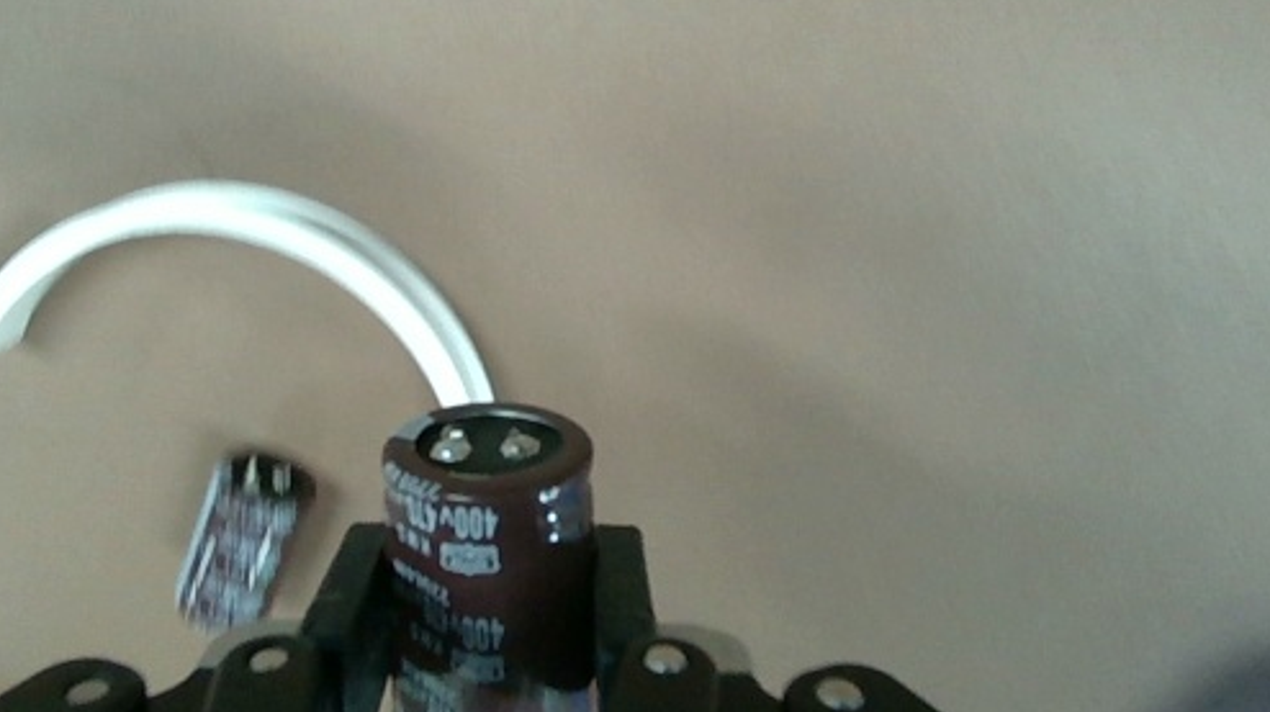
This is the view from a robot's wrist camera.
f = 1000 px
**Check this for me: is the small dark component narrower than 57 mm?
A. Yes B. No**
A

**Which way must the dark brown capacitor move to reach the small dark component, left or right?
A. right B. left**
B

**The small dark component is the target. Does the dark brown capacitor need to go farther from the camera or closer to it to reach it? Pick one.
A. farther B. closer**
A

